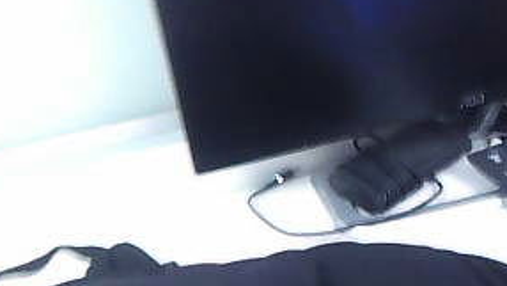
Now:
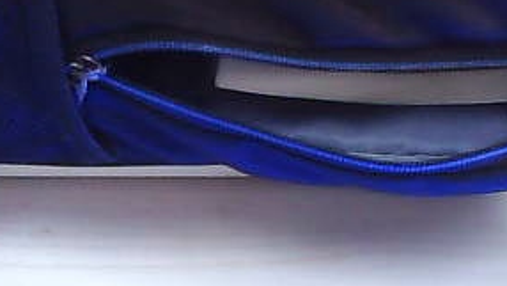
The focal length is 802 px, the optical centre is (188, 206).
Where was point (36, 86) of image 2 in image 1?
out of view
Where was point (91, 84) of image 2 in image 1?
out of view
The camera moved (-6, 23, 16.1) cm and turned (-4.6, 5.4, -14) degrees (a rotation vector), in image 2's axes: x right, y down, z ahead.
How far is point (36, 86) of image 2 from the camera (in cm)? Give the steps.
In image 1: out of view, so can't triangulate
Estimated depth: about 27.2 cm
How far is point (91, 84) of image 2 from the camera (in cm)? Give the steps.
In image 1: out of view, so can't triangulate
Estimated depth: about 27.1 cm
